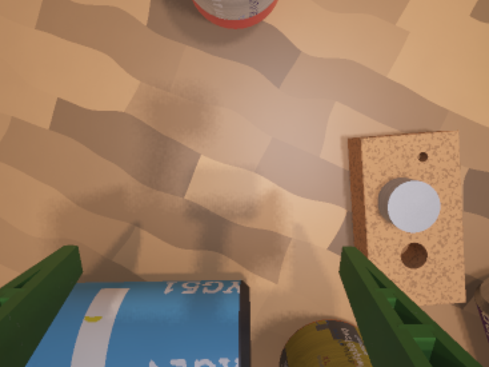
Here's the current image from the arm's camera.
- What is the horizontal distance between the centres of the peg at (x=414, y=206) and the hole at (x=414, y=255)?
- Around 3 cm
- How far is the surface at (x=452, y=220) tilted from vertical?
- Around 90 deg
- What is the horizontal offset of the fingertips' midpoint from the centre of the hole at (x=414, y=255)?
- Around 11 cm
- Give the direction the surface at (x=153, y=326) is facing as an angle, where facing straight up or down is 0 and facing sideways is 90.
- Around 49 deg
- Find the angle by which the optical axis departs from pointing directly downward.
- Around 9 deg
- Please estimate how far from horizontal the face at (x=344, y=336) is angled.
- Around 90 deg
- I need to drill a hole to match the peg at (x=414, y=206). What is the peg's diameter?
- Around 3 cm
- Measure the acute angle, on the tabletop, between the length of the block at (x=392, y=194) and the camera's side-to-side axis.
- Around 85 deg
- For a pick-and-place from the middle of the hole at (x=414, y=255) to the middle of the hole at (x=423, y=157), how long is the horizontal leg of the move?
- Around 6 cm
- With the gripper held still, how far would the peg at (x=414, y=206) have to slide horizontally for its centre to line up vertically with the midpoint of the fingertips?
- Around 10 cm
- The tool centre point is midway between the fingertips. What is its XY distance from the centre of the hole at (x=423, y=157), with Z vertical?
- Around 11 cm
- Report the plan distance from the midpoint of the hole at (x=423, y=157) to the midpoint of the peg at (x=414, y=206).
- Around 3 cm
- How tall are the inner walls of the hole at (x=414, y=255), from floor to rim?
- Around 2 cm
